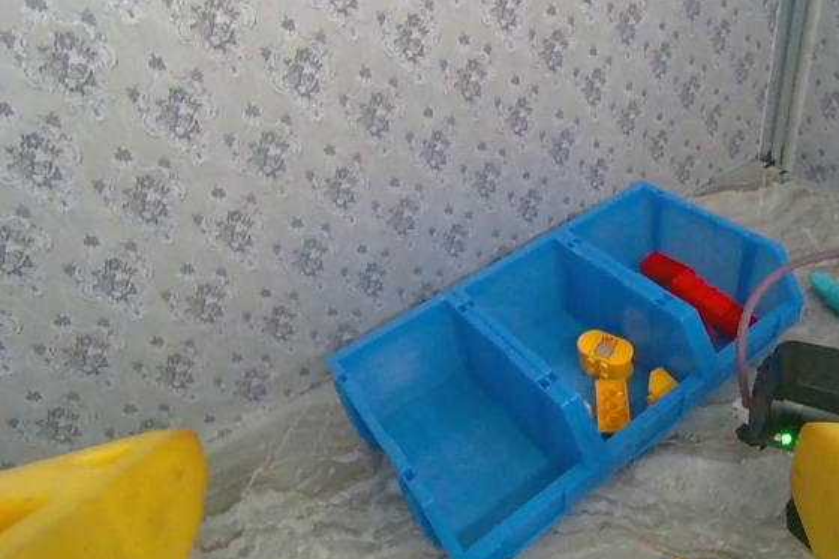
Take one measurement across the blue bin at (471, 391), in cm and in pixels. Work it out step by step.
True size ≈ 24.9 cm
Edges: (513, 255), (643, 451)
Size in the image = √((643 − 513)² + (451 − 255)²) = 235 px
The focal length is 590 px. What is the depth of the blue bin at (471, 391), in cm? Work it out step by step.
Distance from the camera = focal length × true size ÷ size in the image = 590 × 24.9 ÷ 235 = 62.5 cm
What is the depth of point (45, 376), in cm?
56.3
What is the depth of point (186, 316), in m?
0.611
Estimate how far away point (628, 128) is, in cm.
82.2
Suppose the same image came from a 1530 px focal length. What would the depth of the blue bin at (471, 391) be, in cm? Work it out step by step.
Distance from the camera = focal length × true size ÷ size in the image = 1530 × 24.9 ÷ 235 = 162.1 cm
